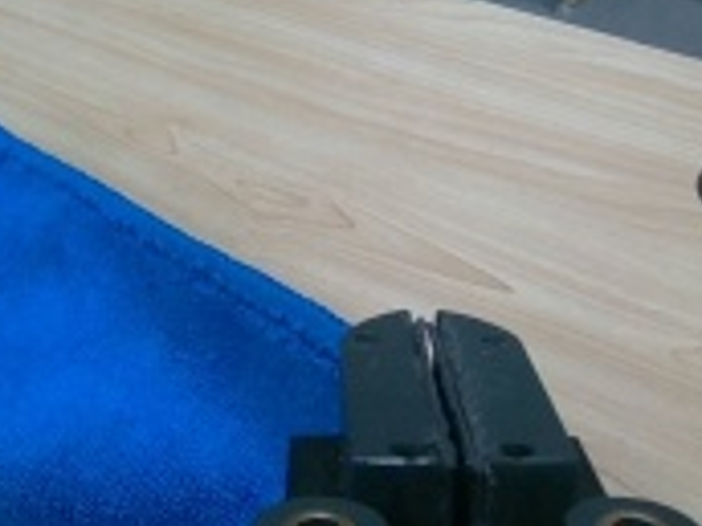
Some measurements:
The range from the camera to point <638, 242> is 0.354 m.
The camera is separated from point <304, 18> by 0.494 m.
Along the camera's viewing axis, point <18, 10> is 0.520 m out.
The z-distance from the camera to point <695, 116> is 0.411 m.
Ranking point <10, 71> and point <642, 446> by depth, the farther comes out as point <10, 71>.
